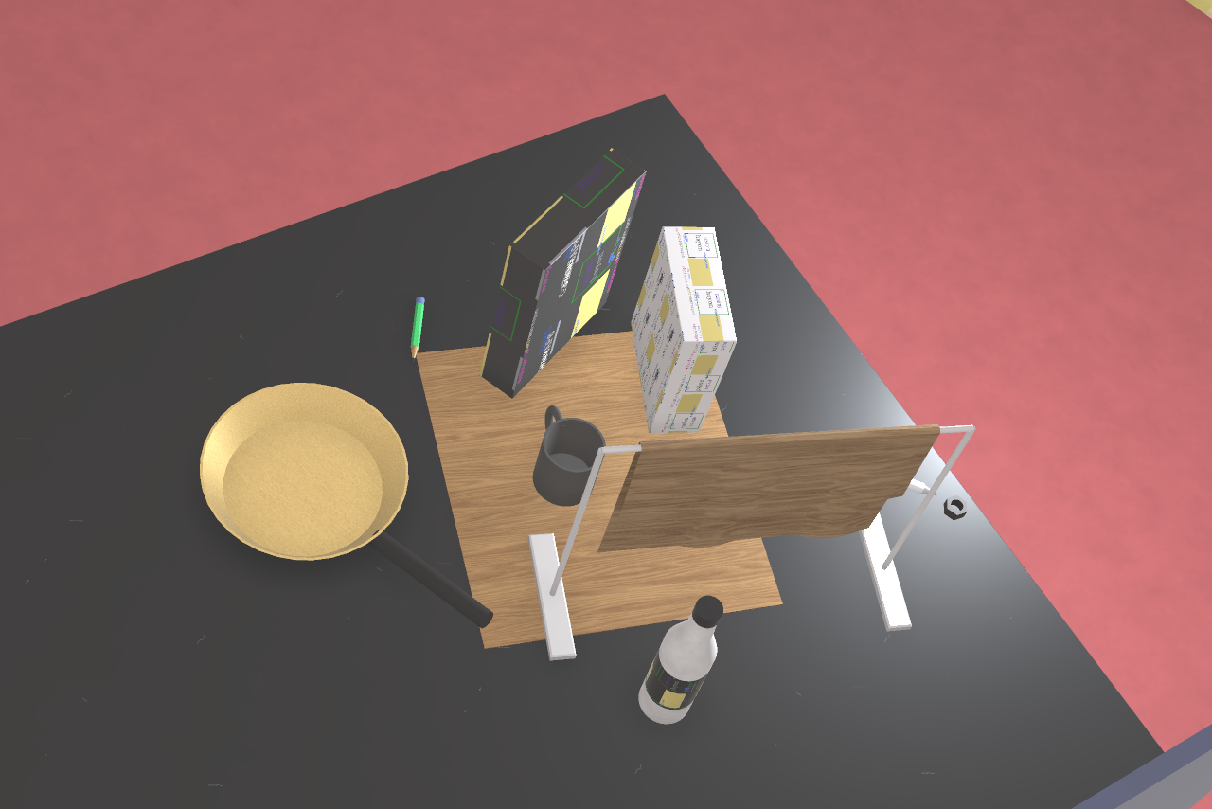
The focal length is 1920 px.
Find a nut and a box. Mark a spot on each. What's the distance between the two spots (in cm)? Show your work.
Nut: at (958, 504), depth: about 241.7 cm
Box: at (561, 272), depth: about 222.5 cm
Gap across the image: about 56.9 cm
Depth gap = 241.7 - 222.5 = 19.2 cm
Distance = sqrt(gap across the image^2 + depth gap^2) = sqrt(56.9^2 + 19.2^2) = 60.1 cm
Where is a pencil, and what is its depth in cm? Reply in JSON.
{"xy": [417, 326], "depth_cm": 240.9}
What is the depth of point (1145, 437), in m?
3.659
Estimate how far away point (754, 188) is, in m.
3.821
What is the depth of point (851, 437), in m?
2.034
